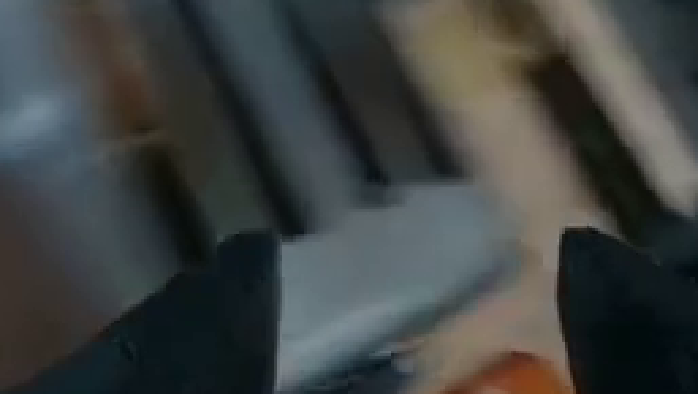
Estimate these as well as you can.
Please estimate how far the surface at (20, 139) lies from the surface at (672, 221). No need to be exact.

Just about 64 cm.

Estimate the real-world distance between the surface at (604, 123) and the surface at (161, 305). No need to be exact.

It comes to 81 cm.

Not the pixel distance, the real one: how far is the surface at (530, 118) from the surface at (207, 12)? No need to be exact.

It's about 46 cm.

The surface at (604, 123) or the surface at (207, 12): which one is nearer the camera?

The closer one is the surface at (207, 12).

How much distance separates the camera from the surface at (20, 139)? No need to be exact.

Its depth is about 36 cm.

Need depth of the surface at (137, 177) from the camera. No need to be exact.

That's 36 cm.

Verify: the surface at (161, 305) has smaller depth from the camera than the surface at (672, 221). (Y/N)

Y.

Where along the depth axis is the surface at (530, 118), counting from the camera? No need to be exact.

Looks like 80 cm.

